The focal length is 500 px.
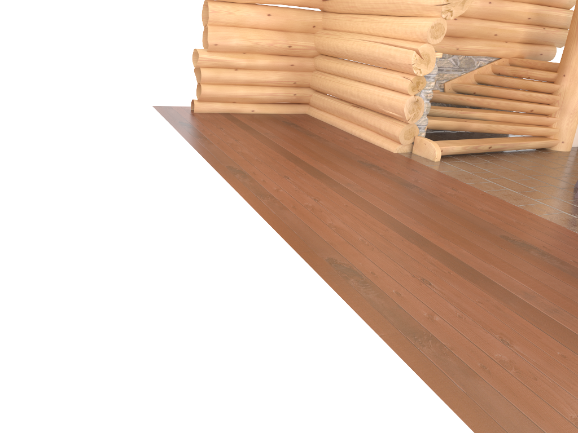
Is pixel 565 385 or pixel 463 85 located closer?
pixel 565 385

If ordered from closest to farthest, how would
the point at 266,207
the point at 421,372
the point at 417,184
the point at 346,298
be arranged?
1. the point at 421,372
2. the point at 346,298
3. the point at 266,207
4. the point at 417,184

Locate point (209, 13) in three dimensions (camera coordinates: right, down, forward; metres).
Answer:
(-1.40, -3.56, 8.79)

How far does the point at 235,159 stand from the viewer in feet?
21.8

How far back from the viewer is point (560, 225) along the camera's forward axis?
17.4 feet

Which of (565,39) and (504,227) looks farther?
(565,39)

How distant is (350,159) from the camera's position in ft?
23.5

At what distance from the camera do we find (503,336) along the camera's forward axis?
3259 mm

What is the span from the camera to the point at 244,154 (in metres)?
6.92

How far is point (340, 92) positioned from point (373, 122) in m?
1.17

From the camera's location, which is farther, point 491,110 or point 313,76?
point 313,76

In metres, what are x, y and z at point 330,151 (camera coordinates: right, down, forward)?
(0.62, -0.97, 7.48)

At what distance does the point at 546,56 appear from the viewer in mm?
9859

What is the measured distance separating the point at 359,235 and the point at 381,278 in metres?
0.81

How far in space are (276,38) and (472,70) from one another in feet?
12.2

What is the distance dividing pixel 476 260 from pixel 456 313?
1.00m

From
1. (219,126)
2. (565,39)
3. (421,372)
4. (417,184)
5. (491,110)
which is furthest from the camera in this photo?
(565,39)

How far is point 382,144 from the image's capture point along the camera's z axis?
7984mm

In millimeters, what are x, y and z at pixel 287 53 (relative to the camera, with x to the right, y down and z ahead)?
(-38, -3140, 9617)

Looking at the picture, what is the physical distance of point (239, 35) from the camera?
29.8ft

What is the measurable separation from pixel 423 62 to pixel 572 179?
2.71 metres

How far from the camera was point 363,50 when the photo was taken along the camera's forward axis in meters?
8.18

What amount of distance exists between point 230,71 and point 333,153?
124 inches
